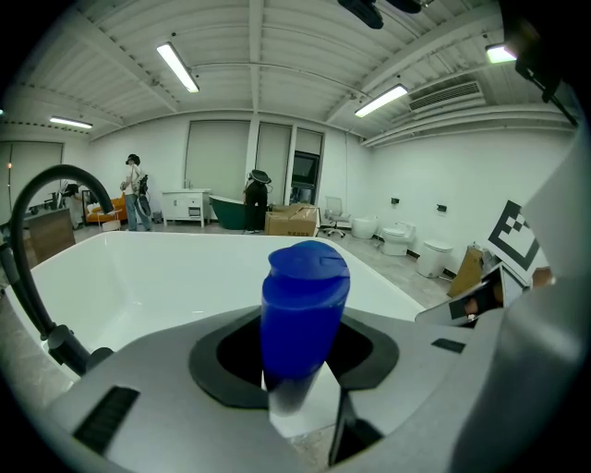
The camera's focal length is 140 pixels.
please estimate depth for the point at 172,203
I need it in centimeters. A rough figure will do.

That's 238 cm.

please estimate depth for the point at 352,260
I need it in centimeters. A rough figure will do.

That's 54 cm.

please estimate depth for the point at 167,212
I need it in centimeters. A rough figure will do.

That's 241 cm.

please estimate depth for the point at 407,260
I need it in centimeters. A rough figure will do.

That's 211 cm.

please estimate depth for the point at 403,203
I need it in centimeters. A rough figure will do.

That's 254 cm.

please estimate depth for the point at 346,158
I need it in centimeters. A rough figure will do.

That's 330 cm.

